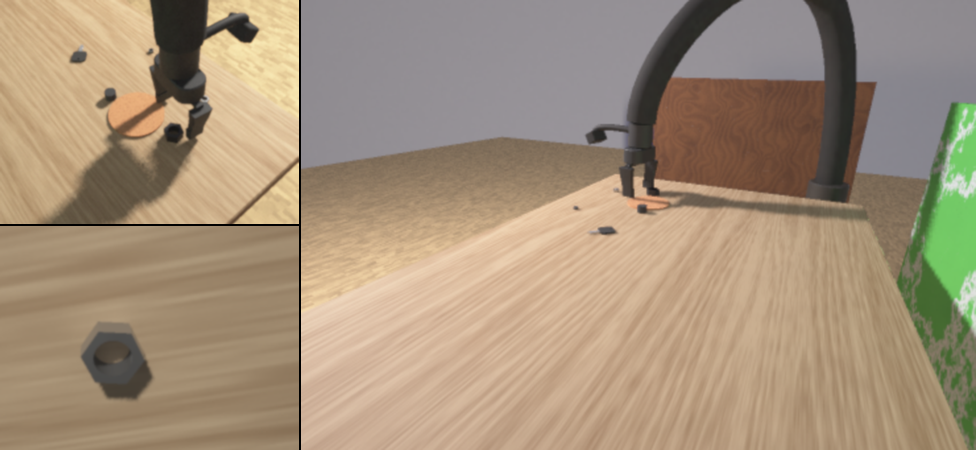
Estimate the true distance between the surface at (65, 233) and the nut at (115, 368). Reply in plain English.
Answer:
Measured point to point, the surface at (65, 233) and the nut at (115, 368) are 3.3 cm apart.
Find the distance between the nut at (115, 368) and the camera. Reply in plain English.
Answer:
The nut at (115, 368) has a depth from the camera of 11.2 cm.
Measure how far the surface at (246, 391) and the surface at (107, 350) are from each other. Reply in plain English.
Answer:
A string stretched from the surface at (246, 391) to the surface at (107, 350) would measure 3.7 cm.
